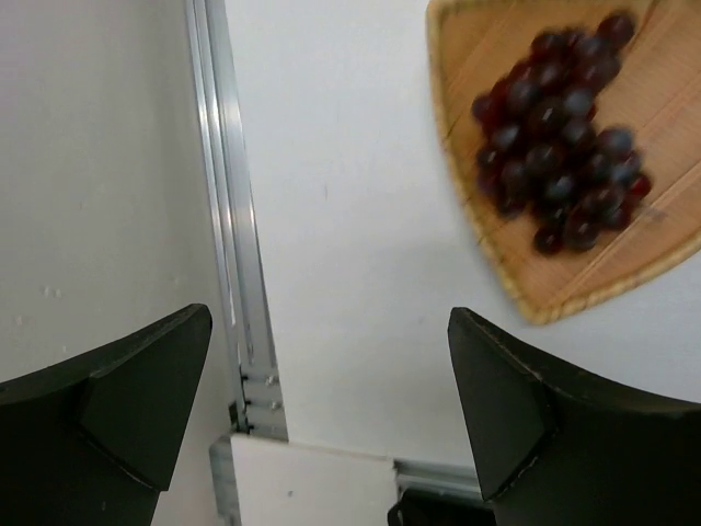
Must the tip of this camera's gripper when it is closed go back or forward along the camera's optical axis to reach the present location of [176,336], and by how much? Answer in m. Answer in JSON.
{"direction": "back", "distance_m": 0.027}

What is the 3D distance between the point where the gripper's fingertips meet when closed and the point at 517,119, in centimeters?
18.0

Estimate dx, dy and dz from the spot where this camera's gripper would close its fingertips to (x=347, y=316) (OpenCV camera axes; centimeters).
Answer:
(1.0, 2.8, 24.5)

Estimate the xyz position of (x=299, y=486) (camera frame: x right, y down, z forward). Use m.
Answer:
(-0.044, 0.224, 0.437)

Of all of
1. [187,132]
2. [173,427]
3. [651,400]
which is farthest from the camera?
[187,132]

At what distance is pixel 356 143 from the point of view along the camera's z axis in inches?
14.45

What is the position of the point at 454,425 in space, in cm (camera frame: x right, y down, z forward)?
(9.6, 13.6, 36.7)

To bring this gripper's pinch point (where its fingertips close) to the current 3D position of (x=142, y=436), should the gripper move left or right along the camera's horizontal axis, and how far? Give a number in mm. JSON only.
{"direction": "left", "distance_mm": 42}

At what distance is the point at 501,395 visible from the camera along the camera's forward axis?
0.327 ft

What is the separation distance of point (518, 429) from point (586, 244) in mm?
202

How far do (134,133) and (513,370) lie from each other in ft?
1.358

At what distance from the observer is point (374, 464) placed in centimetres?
40.0

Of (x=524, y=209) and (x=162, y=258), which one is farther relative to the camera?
(x=162, y=258)

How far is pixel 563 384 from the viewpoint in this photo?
3.13 inches

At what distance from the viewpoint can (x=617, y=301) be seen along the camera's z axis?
0.302m

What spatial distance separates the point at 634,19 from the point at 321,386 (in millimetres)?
367

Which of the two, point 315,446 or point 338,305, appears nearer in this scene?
point 338,305

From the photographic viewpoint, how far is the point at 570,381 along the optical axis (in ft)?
0.266

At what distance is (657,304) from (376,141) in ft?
0.784

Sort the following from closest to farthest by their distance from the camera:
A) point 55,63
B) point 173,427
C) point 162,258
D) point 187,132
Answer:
point 173,427 < point 55,63 < point 162,258 < point 187,132

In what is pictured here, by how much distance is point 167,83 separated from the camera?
43.4 cm

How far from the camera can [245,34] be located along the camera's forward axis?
39.3 cm

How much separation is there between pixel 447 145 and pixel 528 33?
0.285 ft

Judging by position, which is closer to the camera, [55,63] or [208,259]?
[55,63]

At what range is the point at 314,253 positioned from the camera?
40.0 centimetres

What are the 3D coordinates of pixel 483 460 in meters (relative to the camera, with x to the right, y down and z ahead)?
(0.037, 0.051, 0.112)
